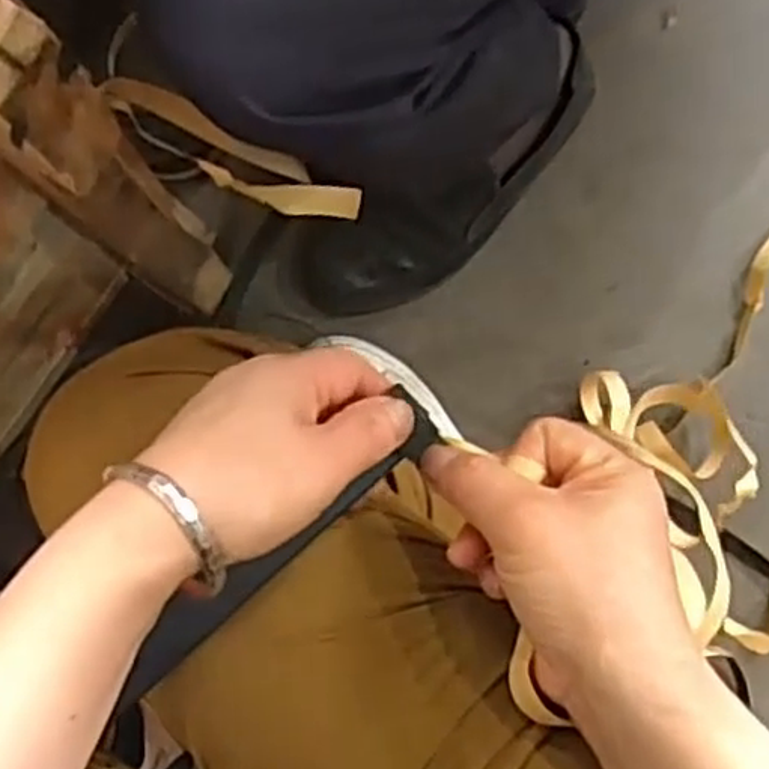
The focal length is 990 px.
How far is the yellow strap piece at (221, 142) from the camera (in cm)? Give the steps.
Edges: (101, 85), (355, 220)
Actual size ≈ 13.6 cm
Apparent size = √((355 - 101)² + (220 - 85)²) = 288 px
Distance = focal length · actual size / apparent size = 990 · 13.6 / 288 = 46.8 cm
